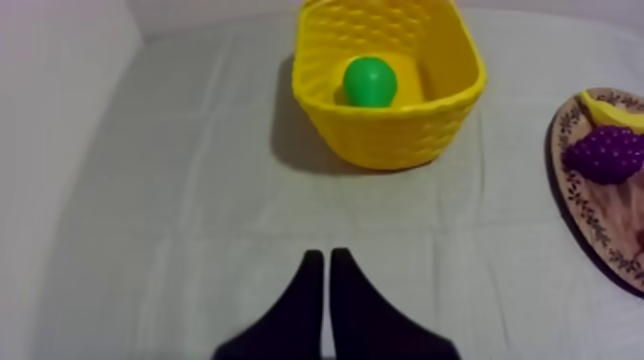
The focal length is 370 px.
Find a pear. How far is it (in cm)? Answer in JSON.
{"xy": [371, 80], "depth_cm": 40.7}
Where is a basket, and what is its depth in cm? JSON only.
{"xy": [393, 134], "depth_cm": 33.9}
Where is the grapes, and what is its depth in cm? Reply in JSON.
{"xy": [606, 153], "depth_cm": 33.5}
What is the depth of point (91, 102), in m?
0.516
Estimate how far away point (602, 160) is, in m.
0.339
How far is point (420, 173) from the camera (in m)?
0.410
